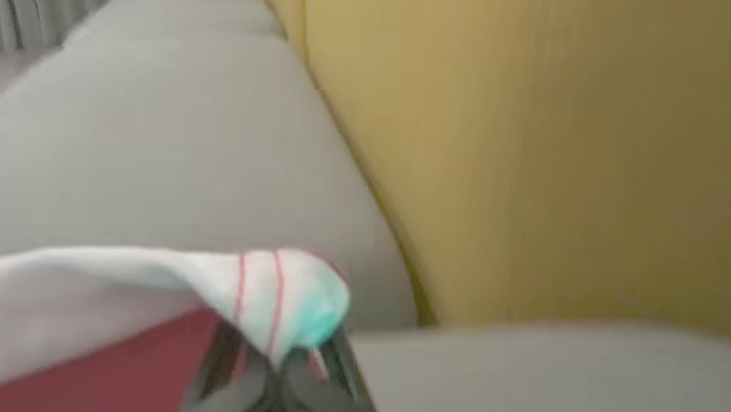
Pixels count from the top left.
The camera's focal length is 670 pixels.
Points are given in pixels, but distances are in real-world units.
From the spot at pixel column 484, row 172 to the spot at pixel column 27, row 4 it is 3.441 m.
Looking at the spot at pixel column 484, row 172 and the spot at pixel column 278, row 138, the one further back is the spot at pixel column 278, row 138.
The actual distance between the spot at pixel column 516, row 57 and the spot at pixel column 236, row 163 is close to 0.327 m.
